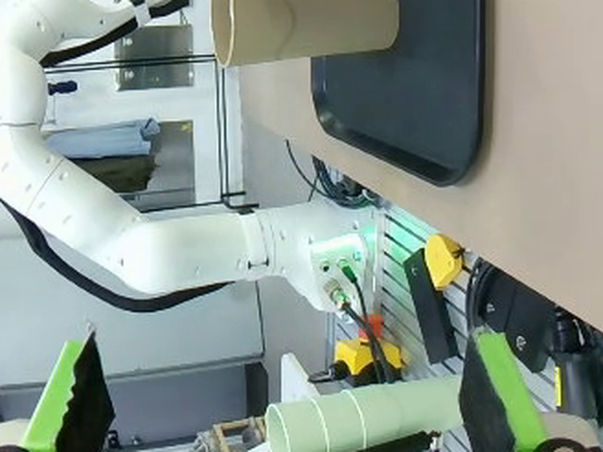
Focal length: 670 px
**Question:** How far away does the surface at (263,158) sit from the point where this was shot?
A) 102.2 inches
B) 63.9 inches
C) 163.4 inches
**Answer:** C)

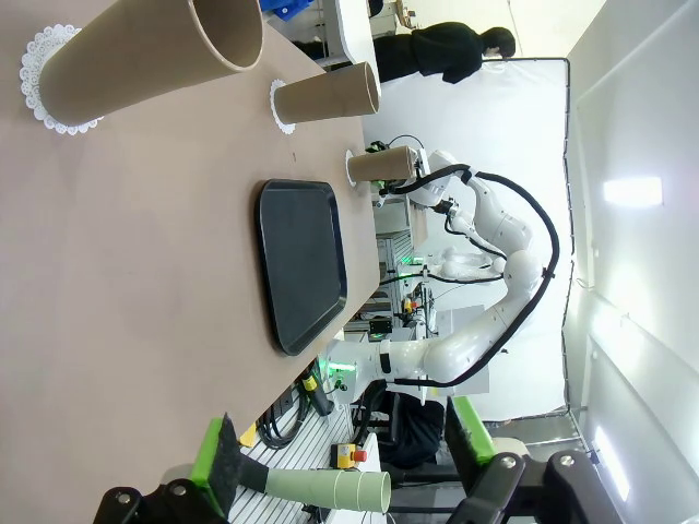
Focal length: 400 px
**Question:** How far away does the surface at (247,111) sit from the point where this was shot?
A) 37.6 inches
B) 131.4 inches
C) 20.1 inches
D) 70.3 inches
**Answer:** C)

